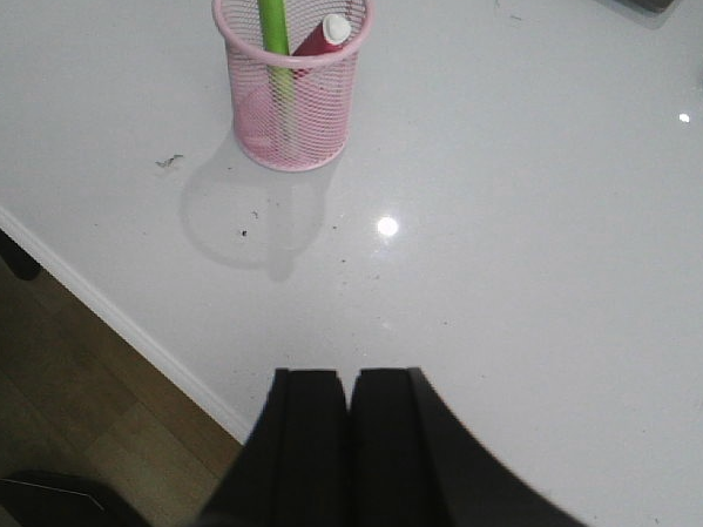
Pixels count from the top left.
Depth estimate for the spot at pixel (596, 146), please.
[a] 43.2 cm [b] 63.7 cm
[a]
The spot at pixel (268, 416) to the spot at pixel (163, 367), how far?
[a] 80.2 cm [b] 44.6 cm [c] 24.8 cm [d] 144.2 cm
[c]
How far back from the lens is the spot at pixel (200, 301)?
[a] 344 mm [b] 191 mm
[a]
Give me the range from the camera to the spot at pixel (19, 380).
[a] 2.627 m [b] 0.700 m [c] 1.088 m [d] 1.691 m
[c]
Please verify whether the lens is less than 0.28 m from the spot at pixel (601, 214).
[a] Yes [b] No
[b]
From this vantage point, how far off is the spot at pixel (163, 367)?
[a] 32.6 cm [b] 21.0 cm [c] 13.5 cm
[a]
